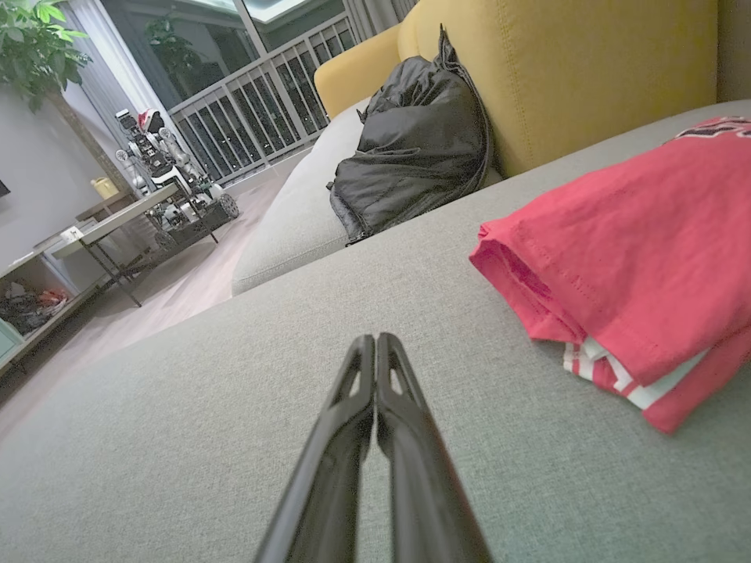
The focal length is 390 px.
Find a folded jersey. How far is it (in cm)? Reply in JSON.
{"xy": [691, 242], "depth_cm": 19.2}
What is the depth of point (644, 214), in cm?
20.6
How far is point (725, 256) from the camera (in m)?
0.181
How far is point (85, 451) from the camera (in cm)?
36.3
